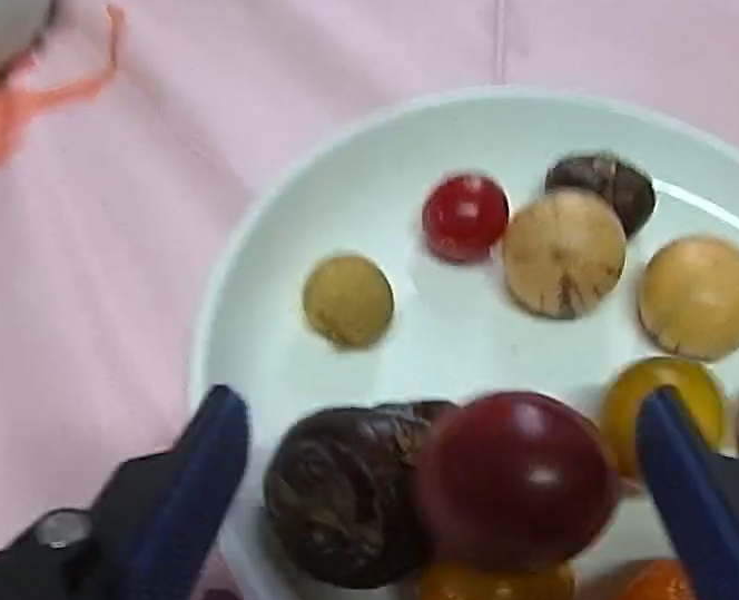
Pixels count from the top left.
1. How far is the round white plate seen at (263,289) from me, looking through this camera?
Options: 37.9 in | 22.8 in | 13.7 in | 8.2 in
8.2 in
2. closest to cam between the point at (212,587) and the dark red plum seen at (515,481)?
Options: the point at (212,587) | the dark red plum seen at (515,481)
the dark red plum seen at (515,481)
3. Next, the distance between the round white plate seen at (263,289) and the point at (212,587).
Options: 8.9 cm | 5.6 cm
8.9 cm
